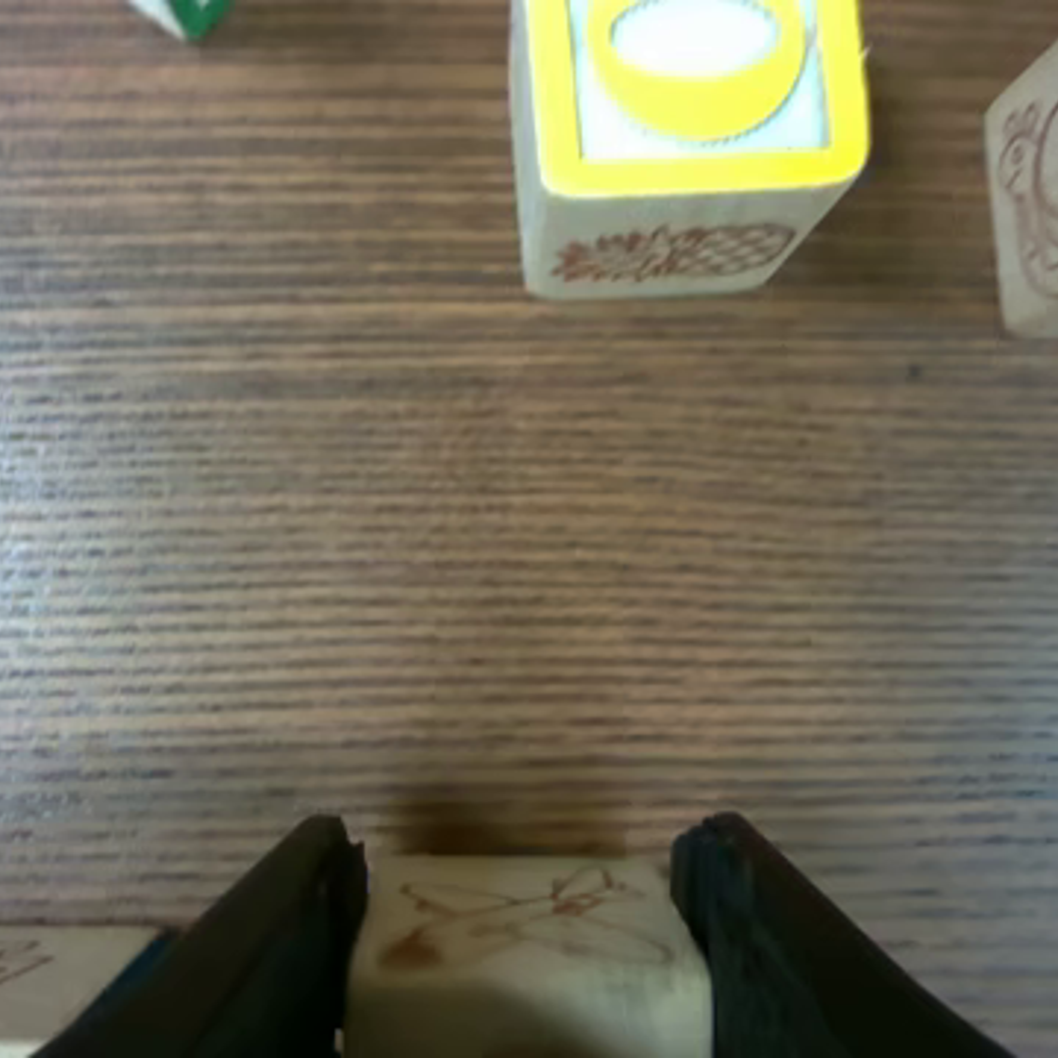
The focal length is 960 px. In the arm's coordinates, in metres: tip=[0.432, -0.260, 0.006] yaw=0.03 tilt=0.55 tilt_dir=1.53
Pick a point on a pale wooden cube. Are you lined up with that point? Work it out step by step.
Pale wooden cube: pixel (524, 956)
Going straight down, the gripper lands at: (519, 868)
Gap right in the picture: about 0.000 m
Gap up in the picture: about -0.003 m
Picture right, in the arm's axes = (cos(yaw), sin(yaw)) = (cos(0.03), sin(0.03)) = (1.000, 0.030)
Picture up, in the arm's axes = (-sin(yaw), cos(yaw)) = (-0.030, 1.000)
Move = gap right * picture right + gap up * picture up = 0.000 * (1.000, 0.030) + (-0.003) * (-0.030, 1.000) = (0.000, -0.003) m
Target = tip + move = (0.432, -0.260) + (0.000, -0.003) = (0.432, -0.263) m
Length of the move = sqrt(0.000^2 + (-0.003)^2) = 0.003 m
Lined up (within 0.02 m)? 0.003 < 0.02, so yes
